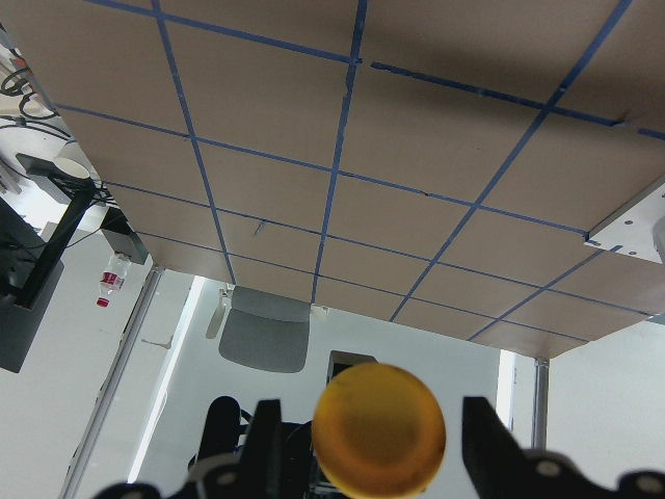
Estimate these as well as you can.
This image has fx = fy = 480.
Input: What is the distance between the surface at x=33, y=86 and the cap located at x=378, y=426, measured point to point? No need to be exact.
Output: 94 cm
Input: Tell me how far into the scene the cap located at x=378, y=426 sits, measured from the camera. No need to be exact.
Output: 16 cm
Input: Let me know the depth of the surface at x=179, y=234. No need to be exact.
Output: 119 cm
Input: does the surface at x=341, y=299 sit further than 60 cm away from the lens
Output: yes
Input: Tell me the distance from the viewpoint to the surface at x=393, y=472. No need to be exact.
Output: 15 cm
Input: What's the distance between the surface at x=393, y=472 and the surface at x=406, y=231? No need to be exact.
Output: 79 cm
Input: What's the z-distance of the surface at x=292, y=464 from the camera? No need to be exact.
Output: 29 cm
